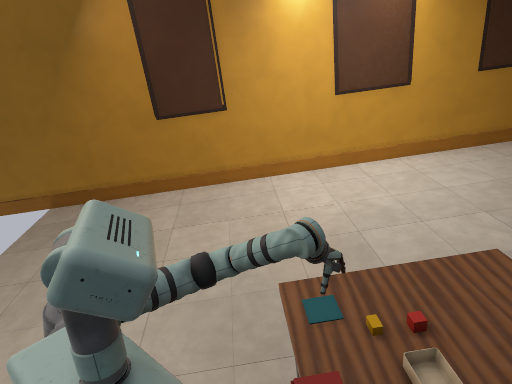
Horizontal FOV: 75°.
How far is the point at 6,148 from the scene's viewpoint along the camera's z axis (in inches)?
164.92

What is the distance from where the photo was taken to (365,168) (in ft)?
14.617

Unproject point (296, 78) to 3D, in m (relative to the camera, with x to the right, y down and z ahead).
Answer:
(0.507, -1.419, 4.180)

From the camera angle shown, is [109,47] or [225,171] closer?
[109,47]

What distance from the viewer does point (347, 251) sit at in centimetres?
280.7

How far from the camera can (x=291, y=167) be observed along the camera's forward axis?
4583 mm

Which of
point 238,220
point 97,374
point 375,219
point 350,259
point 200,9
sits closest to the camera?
point 97,374

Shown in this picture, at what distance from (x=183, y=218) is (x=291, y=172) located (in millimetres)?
1663

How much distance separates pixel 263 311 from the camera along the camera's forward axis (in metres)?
2.292

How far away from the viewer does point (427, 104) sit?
4.464 metres

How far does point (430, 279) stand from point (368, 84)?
3.547m

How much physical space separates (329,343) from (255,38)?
12.172 feet

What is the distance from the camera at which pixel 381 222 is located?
3.162 m

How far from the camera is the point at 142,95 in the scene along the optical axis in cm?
409.2

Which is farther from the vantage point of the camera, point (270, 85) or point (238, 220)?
point (270, 85)

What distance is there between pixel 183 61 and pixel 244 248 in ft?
12.130

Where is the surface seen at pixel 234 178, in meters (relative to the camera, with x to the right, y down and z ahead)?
(-0.294, -0.185, 4.570)

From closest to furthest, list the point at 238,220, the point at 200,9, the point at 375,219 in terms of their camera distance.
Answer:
1. the point at 375,219
2. the point at 238,220
3. the point at 200,9

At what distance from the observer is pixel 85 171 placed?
439.4 centimetres

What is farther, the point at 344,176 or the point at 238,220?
the point at 344,176

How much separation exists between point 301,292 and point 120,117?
12.067 ft

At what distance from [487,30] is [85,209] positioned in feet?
17.241

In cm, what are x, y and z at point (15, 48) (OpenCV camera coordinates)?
(-271.5, -162.0, 377.4)
